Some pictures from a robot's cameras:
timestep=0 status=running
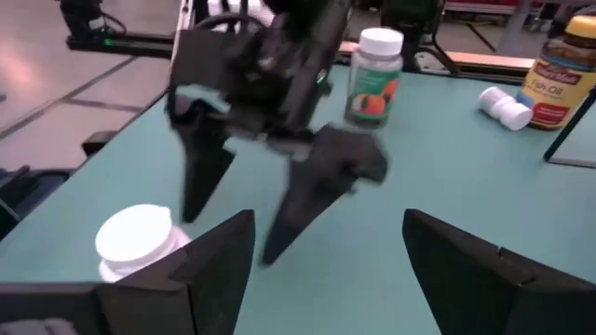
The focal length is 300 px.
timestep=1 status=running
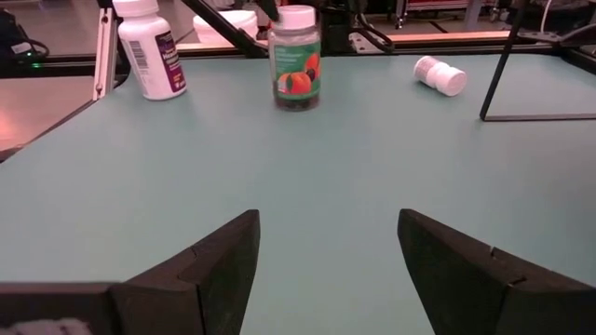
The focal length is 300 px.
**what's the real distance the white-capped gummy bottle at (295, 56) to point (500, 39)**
The distance of the white-capped gummy bottle at (295, 56) from point (500, 39) is about 42.6 centimetres.

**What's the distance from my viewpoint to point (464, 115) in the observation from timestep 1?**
Seen from the camera, point (464, 115) in the observation from timestep 1 lies at a depth of 35.8 centimetres.

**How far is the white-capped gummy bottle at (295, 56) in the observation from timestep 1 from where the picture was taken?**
The range from the camera to the white-capped gummy bottle at (295, 56) in the observation from timestep 1 is 33.6 centimetres.

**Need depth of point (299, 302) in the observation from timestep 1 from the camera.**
Relative to the camera, point (299, 302) in the observation from timestep 1 sits at a depth of 18.7 centimetres.

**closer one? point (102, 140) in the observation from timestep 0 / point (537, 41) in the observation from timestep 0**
Of point (102, 140) in the observation from timestep 0 and point (537, 41) in the observation from timestep 0, nearest the camera position is point (102, 140) in the observation from timestep 0.

